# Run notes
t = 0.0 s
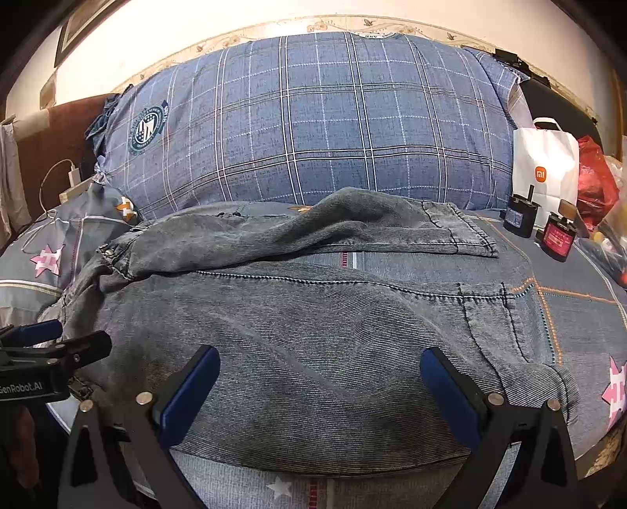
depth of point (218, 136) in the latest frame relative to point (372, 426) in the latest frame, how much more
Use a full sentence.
Point (218, 136) in the latest frame is more remote from the camera than point (372, 426) in the latest frame by 0.316 m.

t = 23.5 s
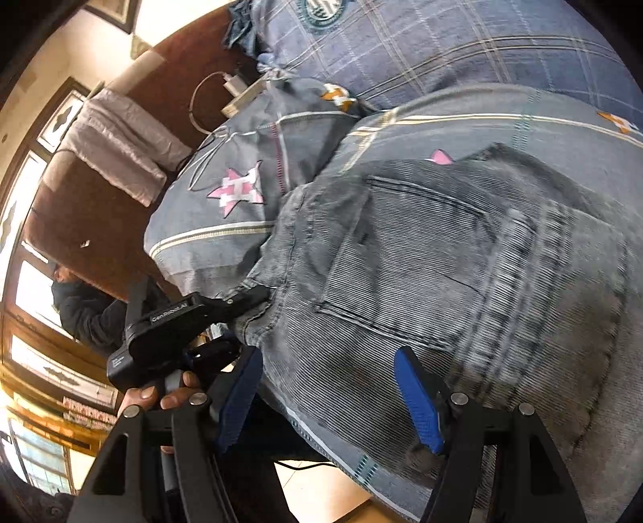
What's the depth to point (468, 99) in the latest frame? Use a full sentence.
The camera depth at point (468, 99) in the latest frame is 0.240 m.

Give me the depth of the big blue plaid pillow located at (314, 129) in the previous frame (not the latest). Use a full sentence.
Relative to the camera, the big blue plaid pillow located at (314, 129) in the previous frame (not the latest) sits at a depth of 0.420 m.

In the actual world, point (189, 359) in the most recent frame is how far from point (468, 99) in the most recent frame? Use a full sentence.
The real-world distance between point (189, 359) in the most recent frame and point (468, 99) in the most recent frame is approximately 0.460 m.

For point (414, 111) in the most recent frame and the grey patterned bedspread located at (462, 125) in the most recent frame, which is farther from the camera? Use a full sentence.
Comparing how far point (414, 111) in the most recent frame and the grey patterned bedspread located at (462, 125) in the most recent frame are from the camera, the farther is point (414, 111) in the most recent frame.

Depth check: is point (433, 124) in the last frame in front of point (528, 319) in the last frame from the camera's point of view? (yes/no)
No.

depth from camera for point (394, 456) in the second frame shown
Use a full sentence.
Relative to the camera, point (394, 456) in the second frame shown sits at a depth of 0.111 m.

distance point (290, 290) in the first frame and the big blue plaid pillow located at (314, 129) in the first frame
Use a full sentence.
Between point (290, 290) in the first frame and the big blue plaid pillow located at (314, 129) in the first frame, the distance is 0.362 m.

